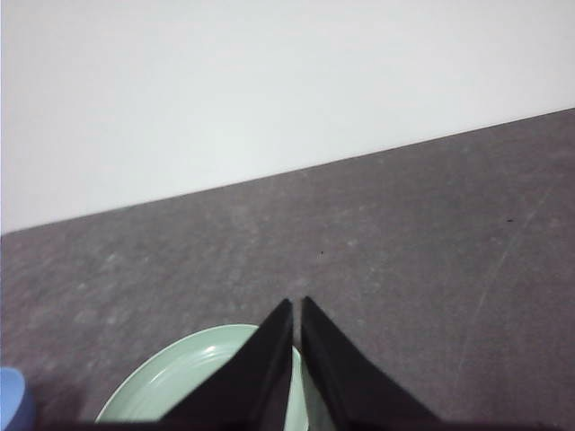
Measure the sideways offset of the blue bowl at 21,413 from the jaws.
24.5 cm left

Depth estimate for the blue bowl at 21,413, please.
36.1 cm

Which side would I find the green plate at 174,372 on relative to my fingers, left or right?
Left

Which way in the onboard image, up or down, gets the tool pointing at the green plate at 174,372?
Down

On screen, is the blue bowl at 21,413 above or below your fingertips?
Below

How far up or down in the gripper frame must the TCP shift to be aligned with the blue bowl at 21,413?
22.5 cm down

